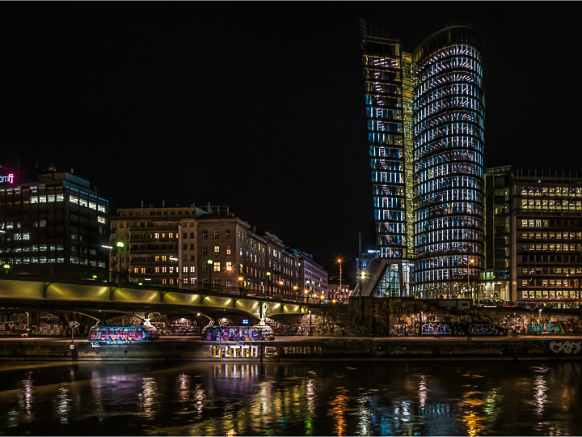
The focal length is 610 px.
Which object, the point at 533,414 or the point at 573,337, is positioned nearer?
the point at 533,414

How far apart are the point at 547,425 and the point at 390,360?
34.9 meters

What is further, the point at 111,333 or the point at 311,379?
the point at 111,333

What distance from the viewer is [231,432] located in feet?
98.5

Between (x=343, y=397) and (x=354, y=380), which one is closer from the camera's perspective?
(x=343, y=397)

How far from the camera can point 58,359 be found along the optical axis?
68.6 metres

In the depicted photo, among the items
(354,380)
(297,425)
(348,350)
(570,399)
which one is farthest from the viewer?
(348,350)

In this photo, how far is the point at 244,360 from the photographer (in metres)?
66.9

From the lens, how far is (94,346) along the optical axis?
2737 inches

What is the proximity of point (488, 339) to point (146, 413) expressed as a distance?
162 feet

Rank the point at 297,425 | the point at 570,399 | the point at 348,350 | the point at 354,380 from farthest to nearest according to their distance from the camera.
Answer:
1. the point at 348,350
2. the point at 354,380
3. the point at 570,399
4. the point at 297,425

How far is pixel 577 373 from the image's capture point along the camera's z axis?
54919mm

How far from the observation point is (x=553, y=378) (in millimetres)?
51027

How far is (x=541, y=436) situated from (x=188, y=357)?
45730 millimetres

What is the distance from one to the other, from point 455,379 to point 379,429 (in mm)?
21049

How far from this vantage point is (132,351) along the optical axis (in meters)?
68.8

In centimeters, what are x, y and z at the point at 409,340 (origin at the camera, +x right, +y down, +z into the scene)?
(1394, 1432, 7176)

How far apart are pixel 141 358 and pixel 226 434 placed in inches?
1633

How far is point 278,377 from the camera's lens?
52110mm

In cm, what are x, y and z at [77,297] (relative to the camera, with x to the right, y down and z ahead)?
(-1793, 663, 5202)

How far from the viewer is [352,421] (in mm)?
32887

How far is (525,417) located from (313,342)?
36595mm

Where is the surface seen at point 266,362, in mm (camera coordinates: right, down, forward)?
(-2602, 15331, 65221)
